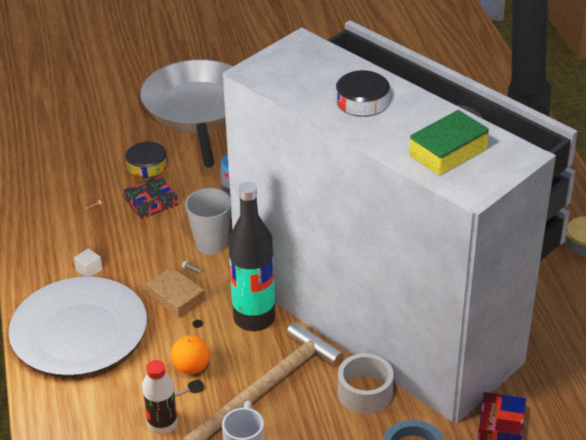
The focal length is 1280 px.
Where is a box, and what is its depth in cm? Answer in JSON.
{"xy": [175, 292], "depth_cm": 232.4}
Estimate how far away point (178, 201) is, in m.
2.564
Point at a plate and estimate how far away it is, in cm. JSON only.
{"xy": [78, 325], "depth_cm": 229.8}
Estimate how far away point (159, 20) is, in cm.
308.3
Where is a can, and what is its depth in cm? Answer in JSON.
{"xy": [362, 93], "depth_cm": 199.2}
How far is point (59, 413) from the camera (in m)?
2.146
